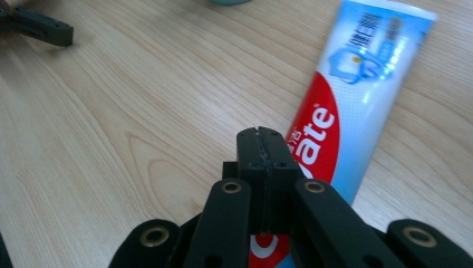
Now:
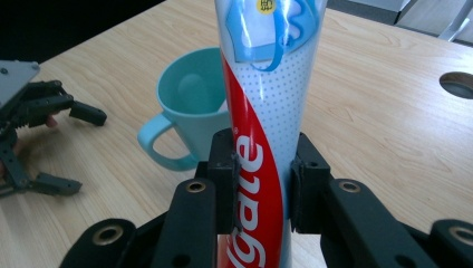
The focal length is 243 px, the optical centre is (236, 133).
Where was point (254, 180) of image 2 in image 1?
moved
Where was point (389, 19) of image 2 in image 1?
out of view
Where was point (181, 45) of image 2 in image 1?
out of view
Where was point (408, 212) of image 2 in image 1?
out of view
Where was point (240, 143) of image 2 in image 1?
moved
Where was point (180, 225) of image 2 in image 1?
on the gripper
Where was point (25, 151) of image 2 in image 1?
[11, 17]
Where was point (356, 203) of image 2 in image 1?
on the gripper
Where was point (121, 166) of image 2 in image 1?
[117, 16]
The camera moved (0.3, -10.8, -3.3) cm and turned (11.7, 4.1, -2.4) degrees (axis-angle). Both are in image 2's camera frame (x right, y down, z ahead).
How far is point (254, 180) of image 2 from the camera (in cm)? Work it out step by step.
In image 1: it moved, so can't triangulate
Depth ≈ 7.9 cm
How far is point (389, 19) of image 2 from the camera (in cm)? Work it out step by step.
In image 1: out of view, so can't triangulate
Depth ≈ 138.4 cm
